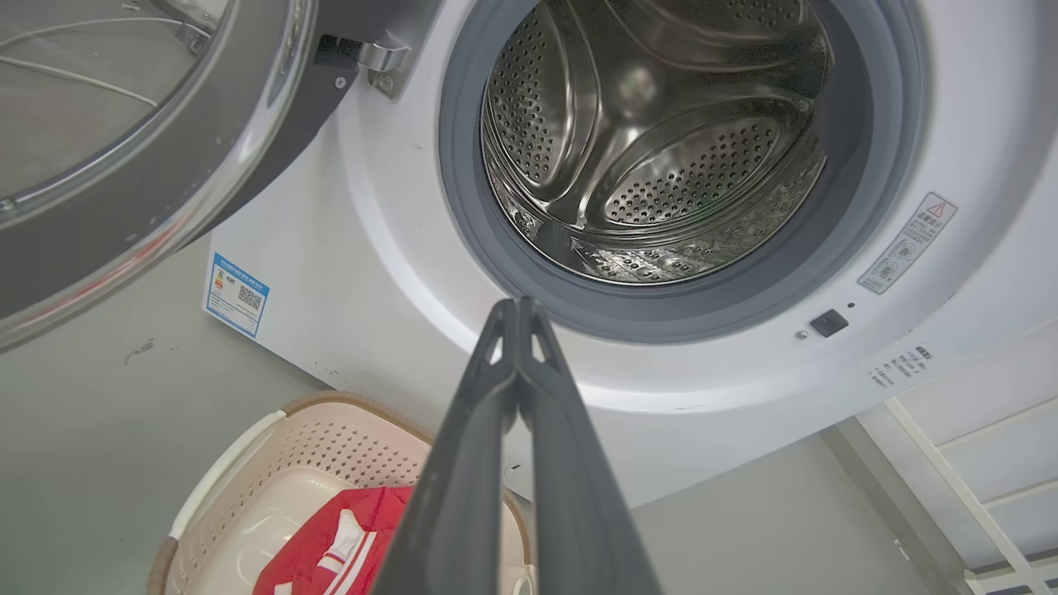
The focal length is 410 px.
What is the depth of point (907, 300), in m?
0.318
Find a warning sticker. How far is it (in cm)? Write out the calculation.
Pixel: (935, 211)
Edges: (871, 290), (944, 200)
Size in the image = sqrt((944 - 871)^2 + (290 - 200)^2) = 116 px
Actual size: about 8.1 cm
Distance = focal length * actual size / size in the image = 410 * 8.1 / 116 = 28.6 cm
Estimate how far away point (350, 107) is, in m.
0.326
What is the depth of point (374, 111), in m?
0.330
